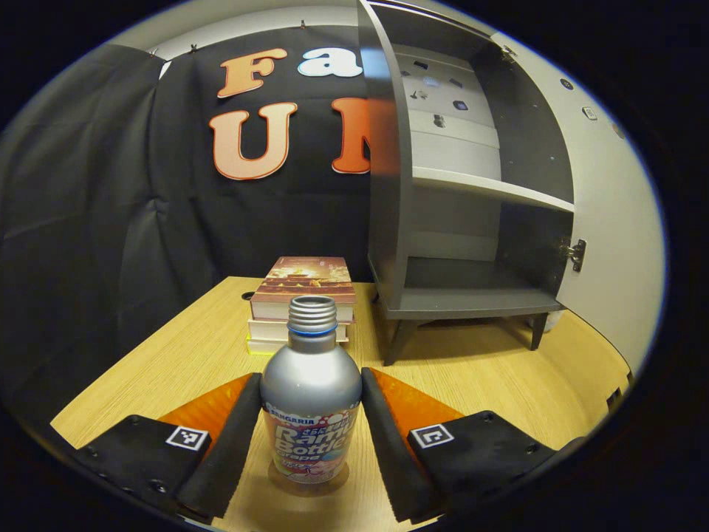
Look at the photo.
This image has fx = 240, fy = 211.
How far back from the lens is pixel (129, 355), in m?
0.270 metres.
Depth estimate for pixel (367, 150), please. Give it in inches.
25.6 inches.
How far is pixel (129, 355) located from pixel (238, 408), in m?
0.433 metres.
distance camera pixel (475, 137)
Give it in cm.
50.0 centimetres.
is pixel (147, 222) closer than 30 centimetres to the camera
No.
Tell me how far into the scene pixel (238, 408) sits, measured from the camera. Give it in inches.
3.4 inches.
